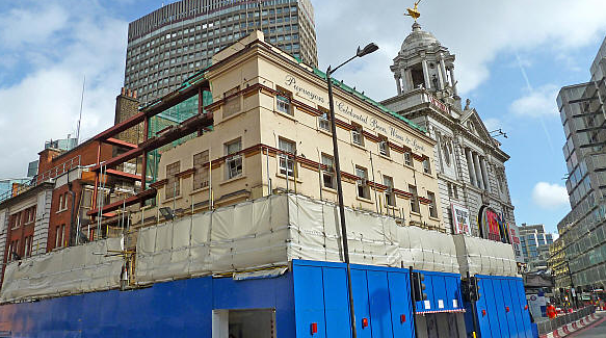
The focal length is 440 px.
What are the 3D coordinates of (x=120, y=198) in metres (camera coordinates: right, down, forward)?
(-15.41, 2.45, 36.53)

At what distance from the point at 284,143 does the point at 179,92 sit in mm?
9605

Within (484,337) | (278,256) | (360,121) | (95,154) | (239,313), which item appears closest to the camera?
(278,256)

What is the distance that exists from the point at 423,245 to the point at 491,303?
18.7 ft

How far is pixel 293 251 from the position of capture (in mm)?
17375

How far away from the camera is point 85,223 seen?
34.1 metres

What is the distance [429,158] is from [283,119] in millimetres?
17978

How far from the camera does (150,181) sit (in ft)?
114

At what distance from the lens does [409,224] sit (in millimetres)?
30558

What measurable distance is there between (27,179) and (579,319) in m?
78.0

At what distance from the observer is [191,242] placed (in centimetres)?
2058

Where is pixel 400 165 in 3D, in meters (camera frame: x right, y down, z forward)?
(7.33, -0.24, 33.13)

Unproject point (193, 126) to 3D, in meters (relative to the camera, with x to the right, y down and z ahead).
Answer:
(-6.85, -2.68, 27.33)

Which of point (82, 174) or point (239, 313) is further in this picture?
point (82, 174)

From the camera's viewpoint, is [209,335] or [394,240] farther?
[394,240]

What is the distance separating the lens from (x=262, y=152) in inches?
868

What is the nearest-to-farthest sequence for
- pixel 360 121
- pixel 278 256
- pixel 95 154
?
1. pixel 278 256
2. pixel 360 121
3. pixel 95 154

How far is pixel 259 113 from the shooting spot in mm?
22759

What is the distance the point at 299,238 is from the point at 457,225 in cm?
2946

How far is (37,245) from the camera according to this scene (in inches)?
1443

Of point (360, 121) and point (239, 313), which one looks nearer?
point (239, 313)

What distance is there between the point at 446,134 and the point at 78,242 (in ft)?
125

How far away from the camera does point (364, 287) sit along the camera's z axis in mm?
19252
